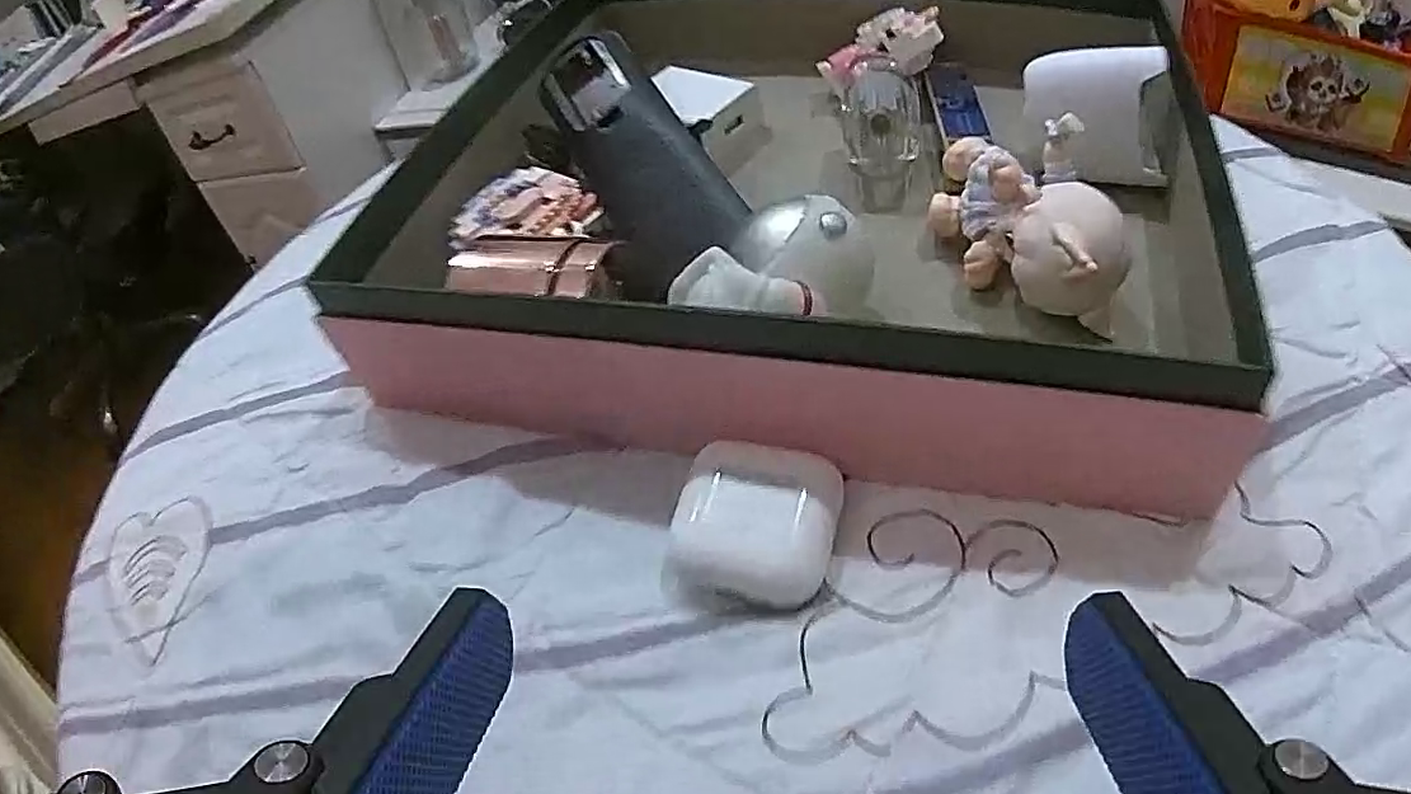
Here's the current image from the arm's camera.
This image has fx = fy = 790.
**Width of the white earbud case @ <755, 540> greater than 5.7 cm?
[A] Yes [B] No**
B

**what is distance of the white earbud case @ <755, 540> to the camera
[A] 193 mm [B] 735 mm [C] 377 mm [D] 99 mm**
A

